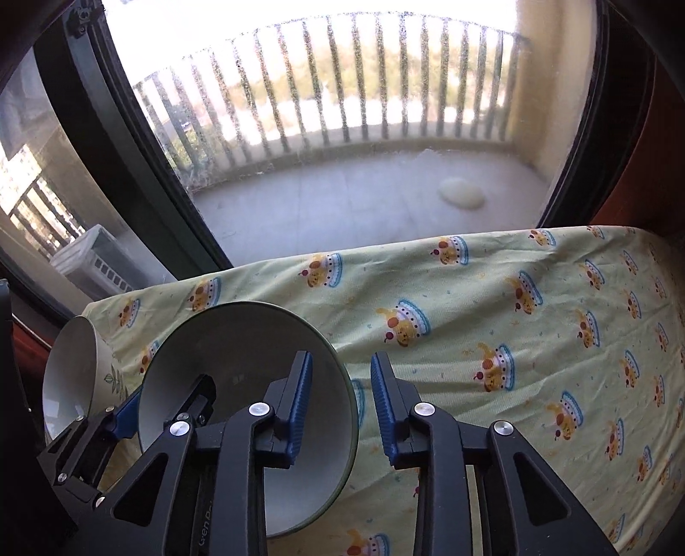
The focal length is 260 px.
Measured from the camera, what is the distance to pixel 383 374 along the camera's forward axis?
0.10 m

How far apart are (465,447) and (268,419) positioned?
62mm

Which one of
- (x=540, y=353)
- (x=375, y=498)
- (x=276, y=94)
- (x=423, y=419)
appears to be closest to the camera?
(x=423, y=419)

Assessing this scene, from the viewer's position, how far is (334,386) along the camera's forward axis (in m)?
0.11

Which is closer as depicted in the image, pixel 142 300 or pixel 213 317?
pixel 213 317

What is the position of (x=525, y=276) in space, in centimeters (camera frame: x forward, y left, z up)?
(19.7, -16.8, 1.6)

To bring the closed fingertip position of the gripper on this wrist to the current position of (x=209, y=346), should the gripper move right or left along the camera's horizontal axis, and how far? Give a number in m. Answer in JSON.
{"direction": "left", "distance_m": 0.076}

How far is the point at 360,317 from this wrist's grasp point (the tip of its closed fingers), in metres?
0.07

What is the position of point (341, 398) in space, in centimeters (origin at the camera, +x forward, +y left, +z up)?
(10.8, -0.1, -4.5)

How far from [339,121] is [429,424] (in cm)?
38.5

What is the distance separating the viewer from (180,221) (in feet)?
1.19

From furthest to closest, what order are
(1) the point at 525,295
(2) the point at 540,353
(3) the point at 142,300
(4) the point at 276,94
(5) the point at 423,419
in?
(4) the point at 276,94 → (3) the point at 142,300 → (1) the point at 525,295 → (2) the point at 540,353 → (5) the point at 423,419

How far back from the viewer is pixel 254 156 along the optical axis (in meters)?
0.35

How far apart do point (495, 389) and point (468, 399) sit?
0.02 metres

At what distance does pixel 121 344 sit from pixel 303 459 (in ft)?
0.80

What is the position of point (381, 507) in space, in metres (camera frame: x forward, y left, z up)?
(0.128, -0.027, -0.140)

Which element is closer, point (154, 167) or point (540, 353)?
point (540, 353)

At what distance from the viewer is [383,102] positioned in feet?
0.99

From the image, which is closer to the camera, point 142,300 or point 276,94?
point 142,300

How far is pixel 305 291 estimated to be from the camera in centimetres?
21.7

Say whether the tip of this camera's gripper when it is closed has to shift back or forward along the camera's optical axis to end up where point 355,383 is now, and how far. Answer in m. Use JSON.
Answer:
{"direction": "forward", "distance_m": 0.046}

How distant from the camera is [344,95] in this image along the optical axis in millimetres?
288

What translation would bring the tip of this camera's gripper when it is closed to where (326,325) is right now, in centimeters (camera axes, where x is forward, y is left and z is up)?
(7.1, 1.2, 1.2)

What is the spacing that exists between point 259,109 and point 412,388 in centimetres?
37.1

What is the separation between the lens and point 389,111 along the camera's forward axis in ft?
1.03

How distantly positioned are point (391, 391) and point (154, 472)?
0.09m

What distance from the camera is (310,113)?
305 millimetres
